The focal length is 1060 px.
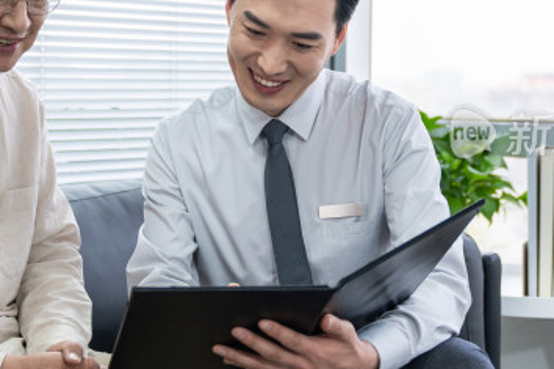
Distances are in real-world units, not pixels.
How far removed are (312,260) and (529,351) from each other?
139cm

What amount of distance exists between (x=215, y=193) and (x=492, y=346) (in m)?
0.81

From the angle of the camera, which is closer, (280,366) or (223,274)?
(280,366)

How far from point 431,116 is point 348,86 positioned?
1.24 metres

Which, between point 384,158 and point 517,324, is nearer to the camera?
point 384,158

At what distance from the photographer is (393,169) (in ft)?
6.81

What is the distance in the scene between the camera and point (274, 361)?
1.62 metres

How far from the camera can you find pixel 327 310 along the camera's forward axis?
1599 mm

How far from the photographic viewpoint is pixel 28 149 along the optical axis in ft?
6.12

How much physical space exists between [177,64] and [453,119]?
925mm

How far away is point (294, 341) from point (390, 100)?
27.1 inches

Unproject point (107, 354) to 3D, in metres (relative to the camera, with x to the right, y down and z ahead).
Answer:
(-0.32, 0.32, 1.97)

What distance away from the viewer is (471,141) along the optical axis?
3100 mm

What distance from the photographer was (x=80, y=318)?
73.1 inches

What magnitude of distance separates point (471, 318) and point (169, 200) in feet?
2.53

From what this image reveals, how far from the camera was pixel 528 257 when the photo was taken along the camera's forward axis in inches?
112

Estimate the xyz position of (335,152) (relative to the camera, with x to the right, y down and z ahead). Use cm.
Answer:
(11, -6, 209)

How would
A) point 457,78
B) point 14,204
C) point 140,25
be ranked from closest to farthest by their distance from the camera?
1. point 14,204
2. point 140,25
3. point 457,78

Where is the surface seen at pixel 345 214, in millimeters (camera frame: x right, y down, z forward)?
(129, 58, 2074)

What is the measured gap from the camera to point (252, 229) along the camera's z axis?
2057mm

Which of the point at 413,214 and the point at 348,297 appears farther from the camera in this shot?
the point at 413,214

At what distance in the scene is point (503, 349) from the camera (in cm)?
328

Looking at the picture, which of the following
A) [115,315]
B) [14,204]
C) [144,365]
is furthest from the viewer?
[115,315]
